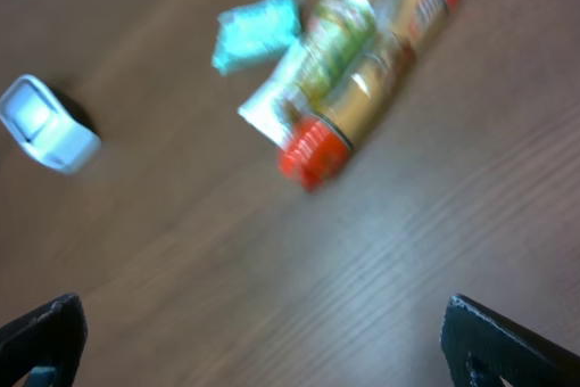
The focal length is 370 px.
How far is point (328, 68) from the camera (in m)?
0.361
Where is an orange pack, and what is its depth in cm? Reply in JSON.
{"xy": [363, 97], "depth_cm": 36.5}
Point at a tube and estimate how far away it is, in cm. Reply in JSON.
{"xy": [312, 62], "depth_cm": 36.1}
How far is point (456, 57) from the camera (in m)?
0.383
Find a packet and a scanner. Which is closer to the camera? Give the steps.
Packet: at (259, 29), depth ≈ 47.9 cm
Scanner: at (46, 122), depth ≈ 55.4 cm
Depths: 47.9 < 55.4
Answer: packet
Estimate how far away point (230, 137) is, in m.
0.482
